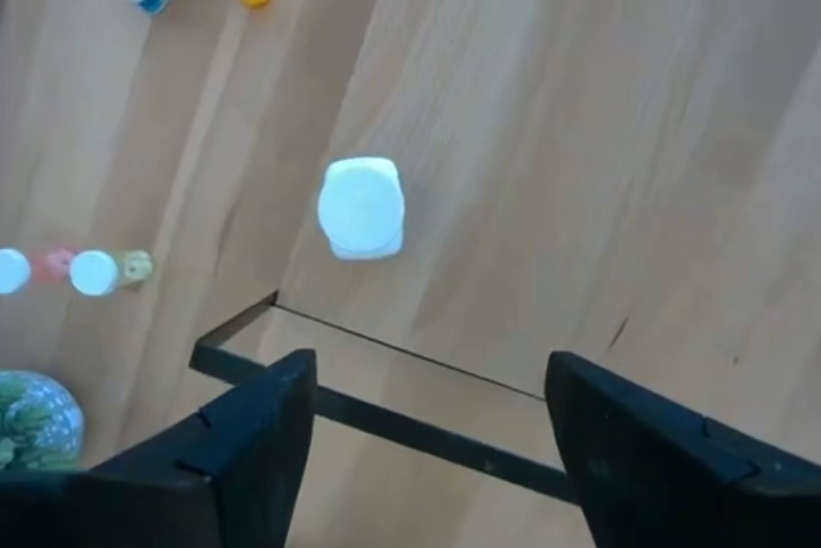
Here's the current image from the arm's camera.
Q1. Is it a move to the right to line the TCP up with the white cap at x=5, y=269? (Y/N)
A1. N

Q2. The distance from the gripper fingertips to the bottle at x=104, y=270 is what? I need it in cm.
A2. About 27.3 centimetres

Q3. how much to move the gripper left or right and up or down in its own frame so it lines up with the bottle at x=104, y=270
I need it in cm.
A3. 18.1 centimetres to the left, 3.9 centimetres down

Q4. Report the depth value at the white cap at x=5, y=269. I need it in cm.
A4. About 31.0 centimetres

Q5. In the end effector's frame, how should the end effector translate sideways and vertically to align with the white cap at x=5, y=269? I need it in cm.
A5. 24.1 centimetres to the left, 3.8 centimetres down

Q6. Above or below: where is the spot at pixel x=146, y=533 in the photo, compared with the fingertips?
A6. Below

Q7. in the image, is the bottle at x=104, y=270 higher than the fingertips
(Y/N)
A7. Y

